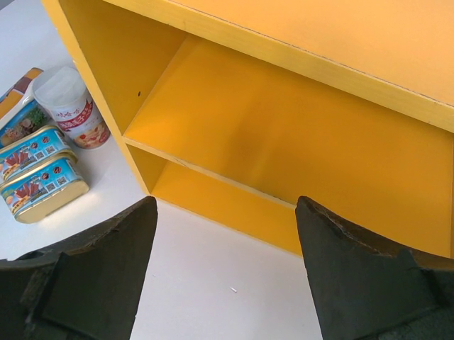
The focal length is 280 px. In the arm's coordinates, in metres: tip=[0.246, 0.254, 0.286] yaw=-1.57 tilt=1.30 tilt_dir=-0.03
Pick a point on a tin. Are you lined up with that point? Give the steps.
Tin: at (46, 188)
Where the gripper would land if lowered vertically: (206, 255)
Offset right in the picture ≈ -0.220 m
Offset up in the picture ≈ 0.080 m
Picture right, in the arm's axes = (cos(yaw), sin(yaw)) = (cos(-1.57), sin(-1.57)) = (0.001, -1.000)
Picture up, in the arm's axes = (-sin(yaw), cos(yaw)) = (1.000, 0.001)
Move = offset right × picture right + offset up × picture up = -0.220 × (0.001, -1.000) + 0.080 × (1.000, 0.001) = (0.080, 0.220) m
Goal = tip + move = (0.246, 0.254) + (0.080, 0.220) = (0.326, 0.474) m
Length of the move = √(0.080² + 0.220²) = 0.234 m
Lined up (within 0.02 m)? 0.234 ≥ 0.02, so no
